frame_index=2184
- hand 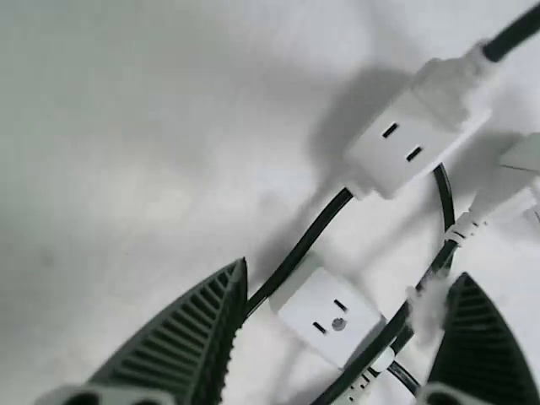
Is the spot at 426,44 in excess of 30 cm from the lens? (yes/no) No
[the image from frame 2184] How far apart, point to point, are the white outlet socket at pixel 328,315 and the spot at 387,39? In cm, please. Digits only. 11.3
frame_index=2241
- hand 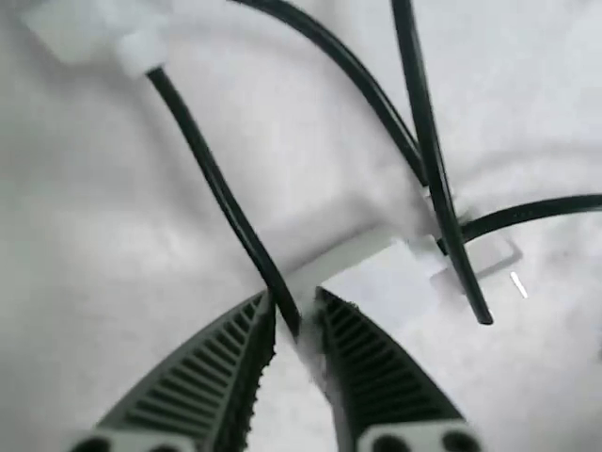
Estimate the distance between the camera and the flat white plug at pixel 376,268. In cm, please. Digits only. 13.1
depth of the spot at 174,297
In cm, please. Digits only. 15.6
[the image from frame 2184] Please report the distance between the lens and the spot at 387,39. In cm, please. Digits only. 15.0
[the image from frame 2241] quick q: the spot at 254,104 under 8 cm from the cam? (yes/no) No
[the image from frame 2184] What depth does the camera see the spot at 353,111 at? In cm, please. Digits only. 15.4
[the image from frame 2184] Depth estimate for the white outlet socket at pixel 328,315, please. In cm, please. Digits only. 15.9
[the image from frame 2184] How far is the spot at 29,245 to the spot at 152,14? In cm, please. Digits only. 10.1
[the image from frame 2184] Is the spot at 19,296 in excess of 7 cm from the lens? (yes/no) Yes
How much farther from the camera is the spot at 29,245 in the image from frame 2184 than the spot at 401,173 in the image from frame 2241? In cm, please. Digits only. 2.3
